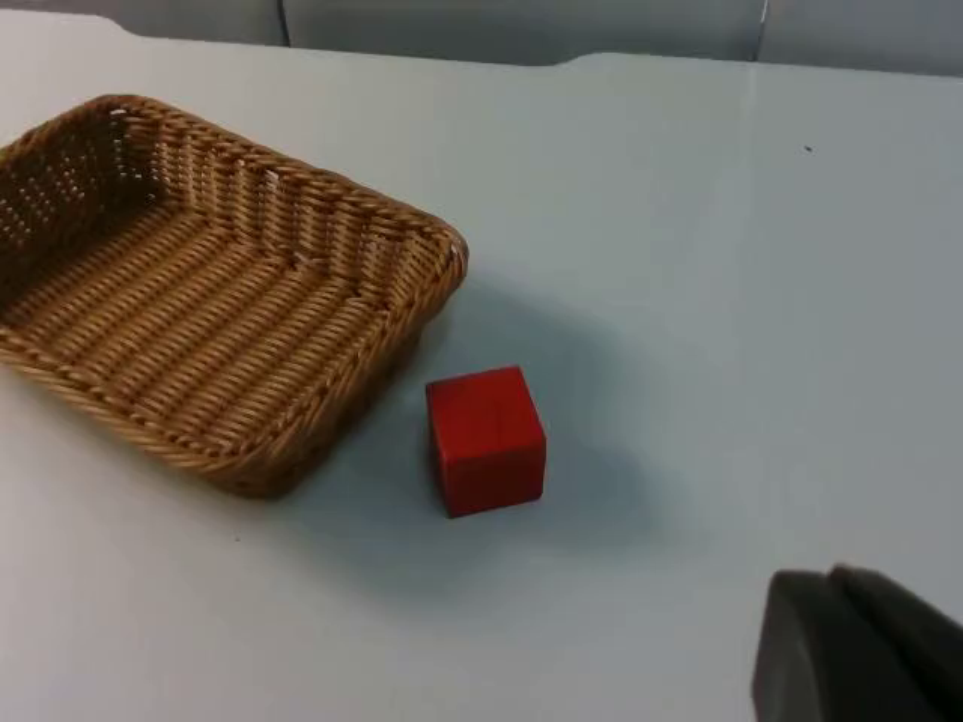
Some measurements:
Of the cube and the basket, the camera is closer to the cube.
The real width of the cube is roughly 2 in.
